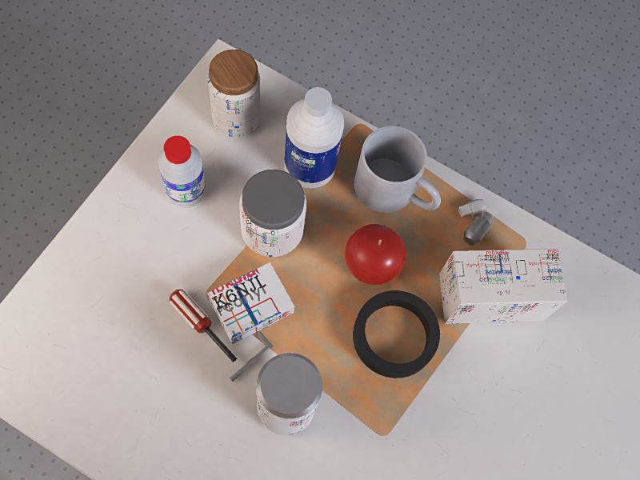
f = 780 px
Prompt: Please verify whether the lens is less than 210cm from the box at column 502, row 286. Answer yes or no.
Response: Yes.

Prompt: How much distance separates the camera from the point at column 9, row 78? [cm] Leave out the unit.
Response: 205.5

Prompt: please estimate depth for the plug at column 472, row 208
[cm] Leave out the unit.
Response: 97.8

Prompt: Does the bottle at column 313, row 138 sit beyond the 40cm mark from the camera? Answer yes or no.
Response: Yes.

Prompt: what depth is the point at column 438, row 150 at
[cm] Leave out the unit.
Response: 206.5

Prompt: Measure the bottle at column 313, row 138 to the plug at column 472, row 208, straight line. [cm] Leave out the unit.
Response: 23.5

Prompt: Give the depth of the point at column 235, row 130 relative to the camera. [cm] Leave out the unit.
Response: 98.3

Prompt: Give the depth of the point at column 38, row 466 relative to the camera. [cm] Leave out the unit.
Response: 169.6

